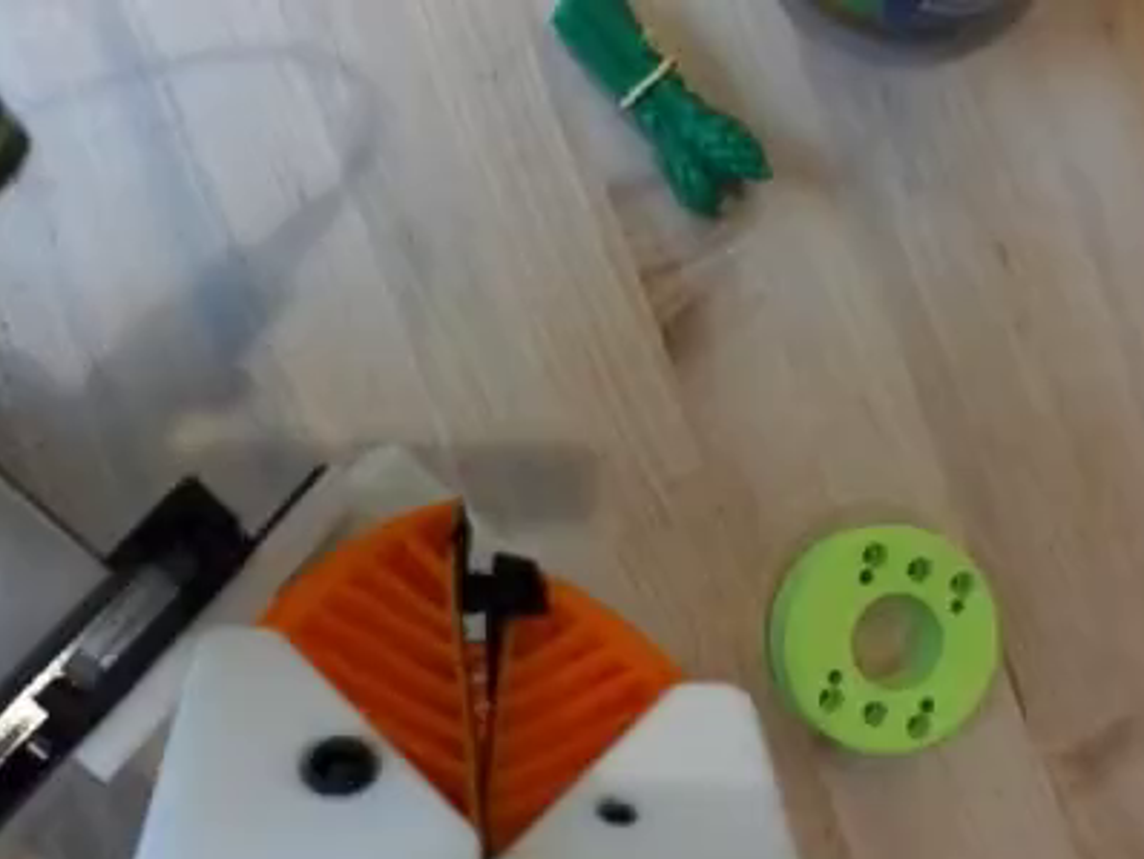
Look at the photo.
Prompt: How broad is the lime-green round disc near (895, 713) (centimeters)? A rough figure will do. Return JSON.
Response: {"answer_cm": 9}

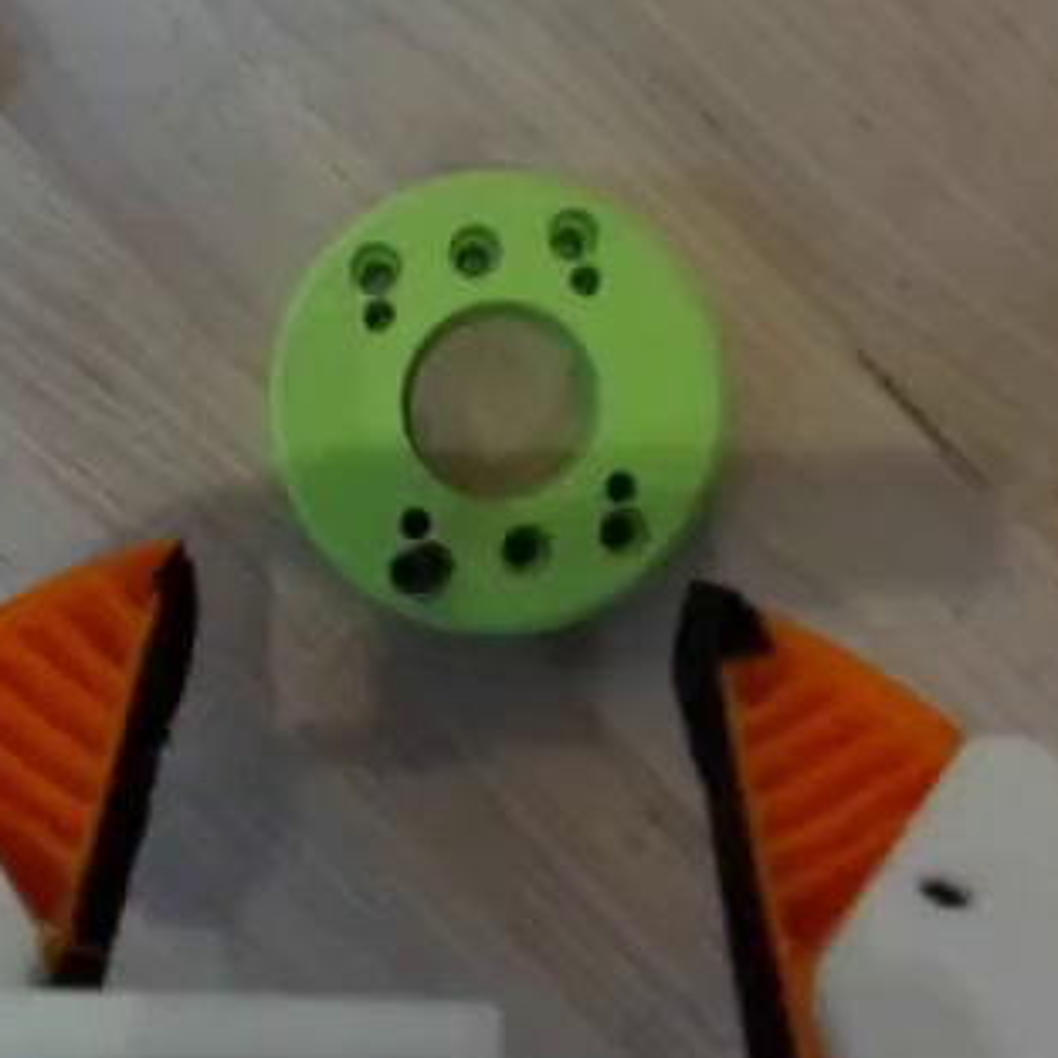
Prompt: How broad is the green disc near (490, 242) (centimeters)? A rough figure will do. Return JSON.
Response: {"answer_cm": 9}

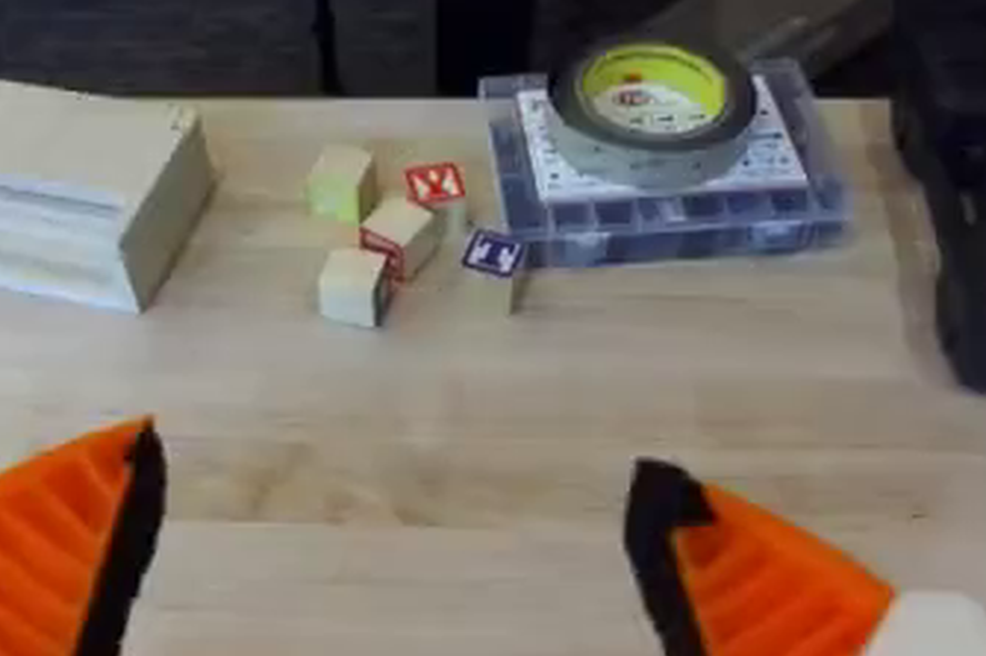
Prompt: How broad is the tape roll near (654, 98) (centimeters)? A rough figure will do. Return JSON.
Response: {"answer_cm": 11}

